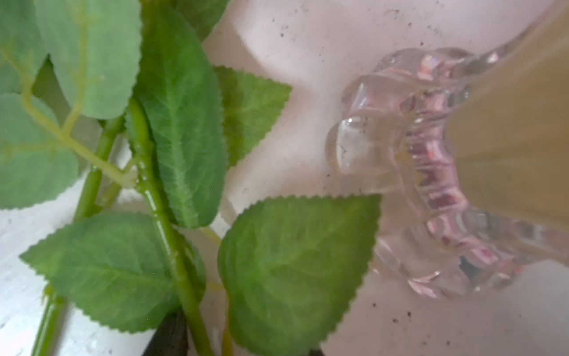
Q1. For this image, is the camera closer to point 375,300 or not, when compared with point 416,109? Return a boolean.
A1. False

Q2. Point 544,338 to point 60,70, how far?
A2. Approximately 20.0 cm.

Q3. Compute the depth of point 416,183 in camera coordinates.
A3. Approximately 10.5 cm.

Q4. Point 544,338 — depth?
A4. Approximately 14.5 cm.

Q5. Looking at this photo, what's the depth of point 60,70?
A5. Approximately 6.7 cm.

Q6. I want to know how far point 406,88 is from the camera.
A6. Approximately 10.4 cm.

